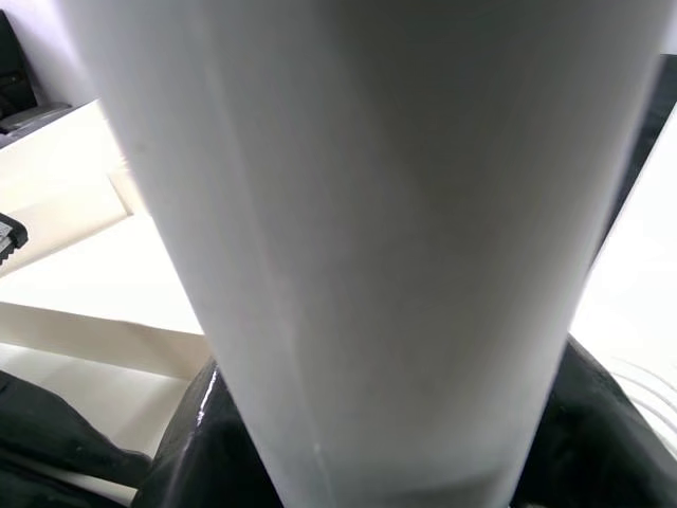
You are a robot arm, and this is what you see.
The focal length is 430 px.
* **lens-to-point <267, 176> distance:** 0.043 meters
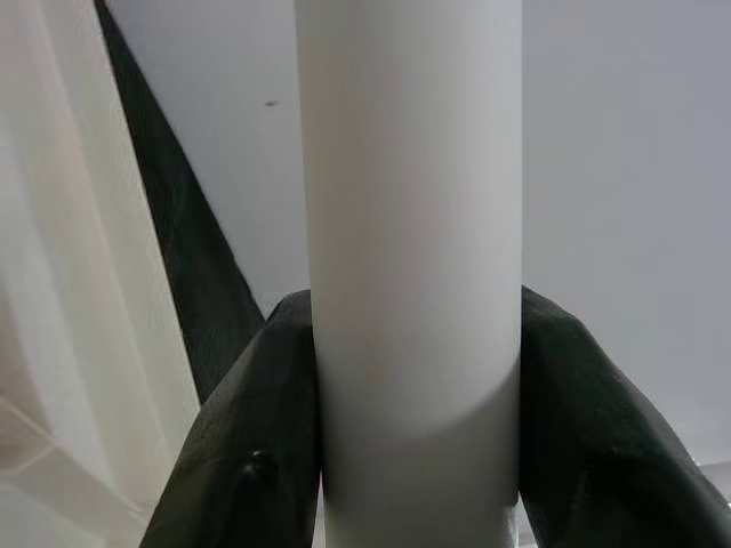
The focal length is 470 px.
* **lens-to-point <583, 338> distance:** 0.067 meters
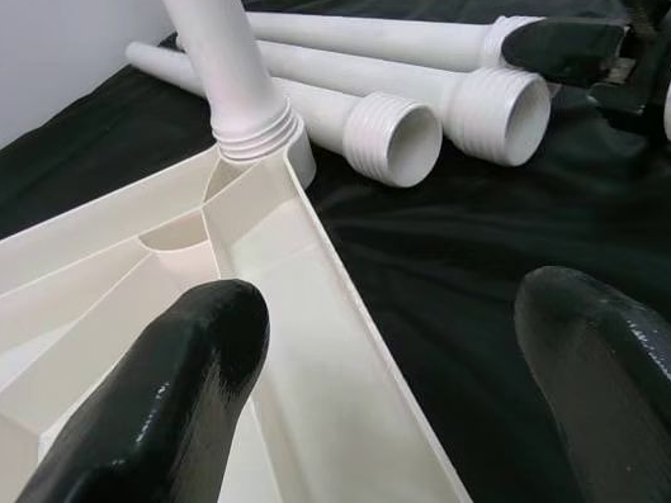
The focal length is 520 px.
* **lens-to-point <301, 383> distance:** 0.210 meters
